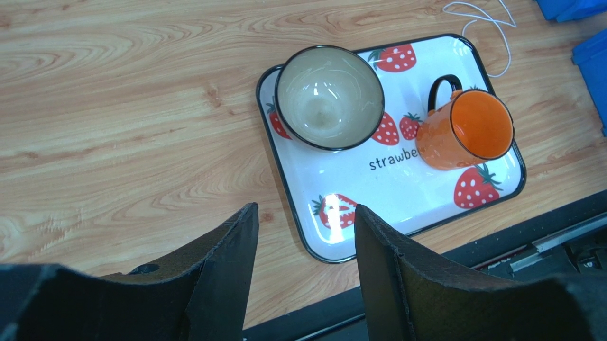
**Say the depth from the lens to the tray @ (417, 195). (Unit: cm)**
42.3 centimetres

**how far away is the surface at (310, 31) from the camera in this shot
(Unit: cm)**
44.4 centimetres

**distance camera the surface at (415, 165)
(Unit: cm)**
43.2 centimetres

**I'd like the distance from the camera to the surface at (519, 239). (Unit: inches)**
17.7 inches

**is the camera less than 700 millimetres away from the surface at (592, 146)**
yes

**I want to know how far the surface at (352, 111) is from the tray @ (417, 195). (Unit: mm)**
147 millimetres

